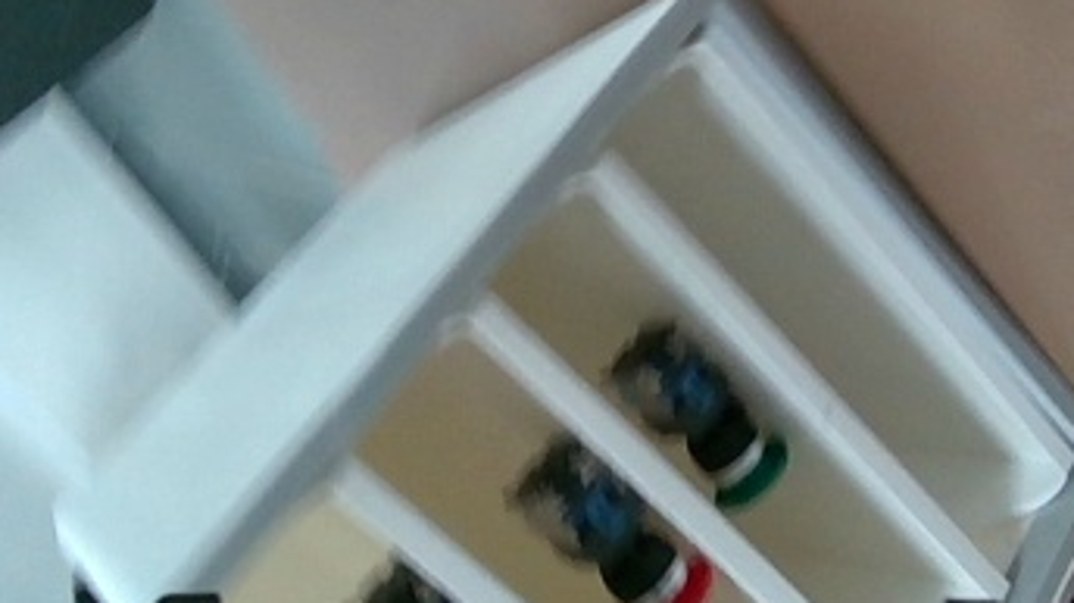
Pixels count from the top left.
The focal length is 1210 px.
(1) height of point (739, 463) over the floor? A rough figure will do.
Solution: 109 mm.
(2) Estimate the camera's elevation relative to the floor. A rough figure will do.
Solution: 282 mm.
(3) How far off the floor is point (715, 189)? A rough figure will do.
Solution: 44 mm.
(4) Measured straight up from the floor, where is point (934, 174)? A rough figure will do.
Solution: 0 mm.
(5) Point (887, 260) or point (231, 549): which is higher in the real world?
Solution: Point (231, 549).
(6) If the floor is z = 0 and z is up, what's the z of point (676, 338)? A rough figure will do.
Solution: 92 mm.
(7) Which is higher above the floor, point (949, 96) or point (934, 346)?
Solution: Point (934, 346).
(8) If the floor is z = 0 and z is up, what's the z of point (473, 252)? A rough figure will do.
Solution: 150 mm.
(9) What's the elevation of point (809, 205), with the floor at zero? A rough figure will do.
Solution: 26 mm.
